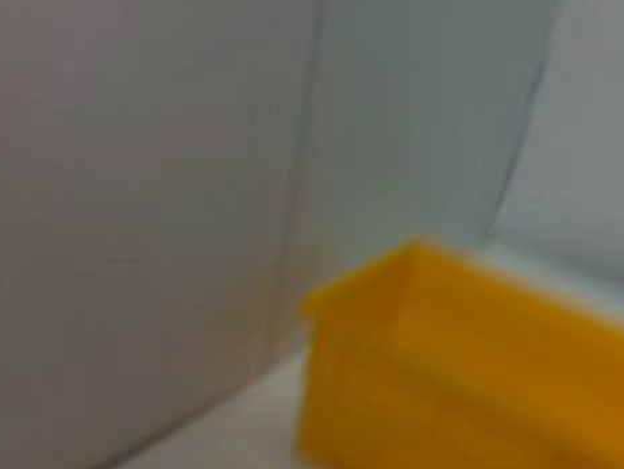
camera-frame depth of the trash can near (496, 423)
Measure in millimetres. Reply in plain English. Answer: The camera sees the trash can near (496, 423) at a depth of 424 mm.
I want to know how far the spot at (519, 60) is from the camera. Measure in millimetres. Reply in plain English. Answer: The image puts the spot at (519, 60) at a depth of 802 mm.
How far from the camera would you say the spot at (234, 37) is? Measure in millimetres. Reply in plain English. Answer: The distance from the camera to the spot at (234, 37) is 436 mm.
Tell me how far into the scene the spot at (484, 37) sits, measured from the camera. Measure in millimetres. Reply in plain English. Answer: The range from the camera to the spot at (484, 37) is 713 mm.
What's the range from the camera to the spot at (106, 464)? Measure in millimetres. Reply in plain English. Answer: The image puts the spot at (106, 464) at a depth of 488 mm.
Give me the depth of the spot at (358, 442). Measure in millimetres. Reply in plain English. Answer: Seen from the camera, the spot at (358, 442) lies at a depth of 490 mm.
